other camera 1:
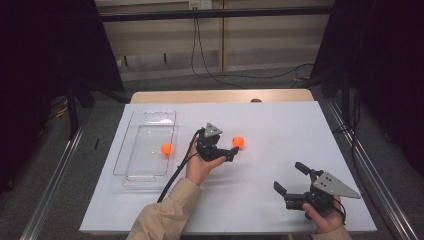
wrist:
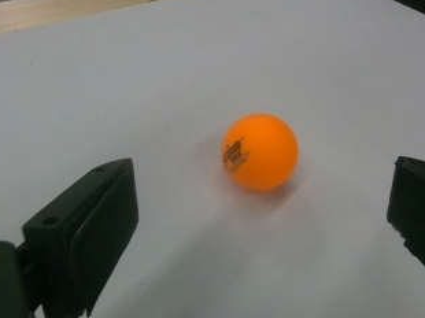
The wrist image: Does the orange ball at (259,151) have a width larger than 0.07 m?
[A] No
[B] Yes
A
